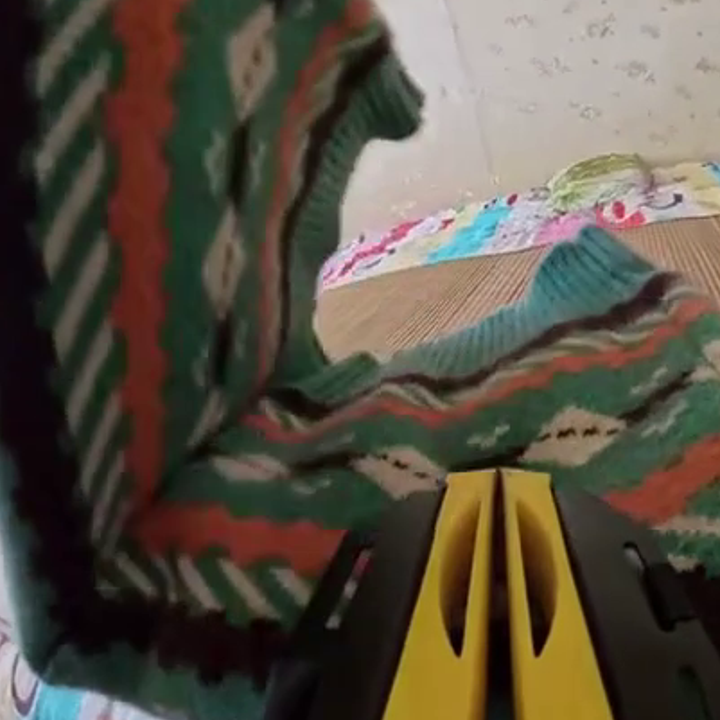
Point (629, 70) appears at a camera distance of 1.29 metres.
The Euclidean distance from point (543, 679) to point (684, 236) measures 0.75 metres.
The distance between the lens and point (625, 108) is 1.33 metres.
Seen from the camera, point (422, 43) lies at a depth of 1.55 metres.
